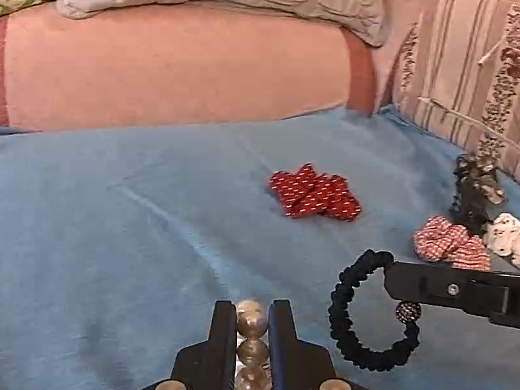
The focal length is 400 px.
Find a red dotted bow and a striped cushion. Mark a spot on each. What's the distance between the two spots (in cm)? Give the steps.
Red dotted bow: pixel (315, 196), depth ≈ 40.8 cm
Striped cushion: pixel (515, 83), depth ≈ 57.1 cm
Difference across the image ≈ 45.9 cm
Depth difference = 57.1 - 40.8 = 16.3 cm
Distance = sqrt(difference across the image^2 + depth difference^2) = sqrt(45.9^2 + 16.3^2) = 48.7 cm
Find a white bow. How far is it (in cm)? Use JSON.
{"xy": [515, 241], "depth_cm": 40.5}
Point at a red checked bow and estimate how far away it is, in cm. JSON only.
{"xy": [450, 244], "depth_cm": 37.6}
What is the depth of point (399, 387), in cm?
24.7
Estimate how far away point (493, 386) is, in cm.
25.0
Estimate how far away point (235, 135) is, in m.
0.591
